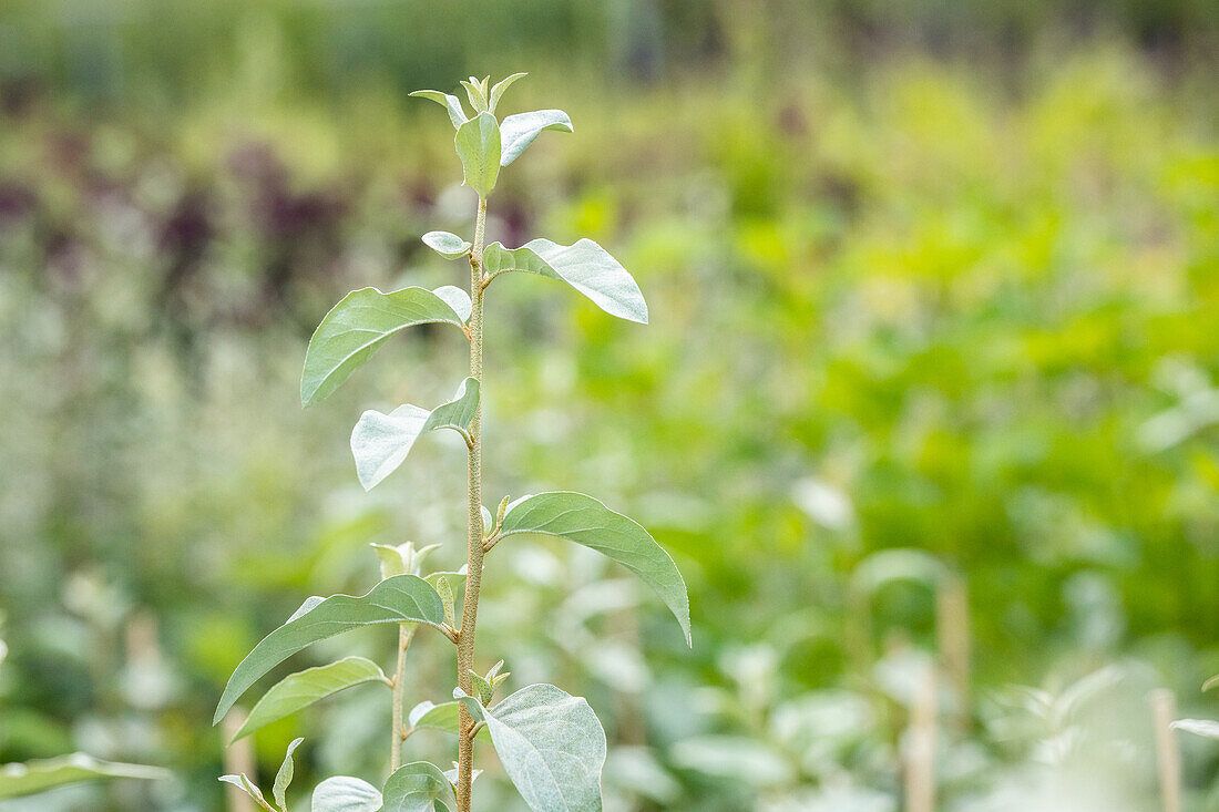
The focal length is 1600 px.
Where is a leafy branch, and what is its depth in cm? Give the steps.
Location: (411, 597)
Opposite edges: (429, 804), (497, 85)
Span in pixels = √((497 - 429)² + (804 - 85)²) = 722 px
Actual span ≈ 22.2 cm
Depth = focal length · actual span / span in pixels = 1600 · 22.2 / 722 = 49.2 cm
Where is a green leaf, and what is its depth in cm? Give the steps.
Location: (331, 625)
Opposite edges: (224, 688), (429, 585)
Span in pixels = √((429 - 224)² + (688 - 585)²) = 229 px
Actual span ≈ 6.9 cm
Depth = focal length · actual span / span in pixels = 1600 · 6.9 / 229 = 48.2 cm
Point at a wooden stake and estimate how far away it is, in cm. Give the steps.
Location: (954, 641)
Opposite edges: (949, 574), (963, 730)
Span in pixels = √((963 - 949)² + (730 - 574)²) = 157 px
Actual span ≈ 15.3 cm
Depth = focal length · actual span / span in pixels = 1600 · 15.3 / 157 = 155.9 cm
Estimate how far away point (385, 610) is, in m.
0.485
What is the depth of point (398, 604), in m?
0.485
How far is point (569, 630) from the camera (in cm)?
158.4
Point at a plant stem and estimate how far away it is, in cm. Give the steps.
Location: (399, 695)
Opposite edges: (391, 772), (405, 623)
Span in pixels = √((405 - 391)² + (772 - 623)²) = 150 px
Actual span ≈ 5.0 cm
Depth = focal length · actual span / span in pixels = 1600 · 5.0 / 150 = 53.3 cm
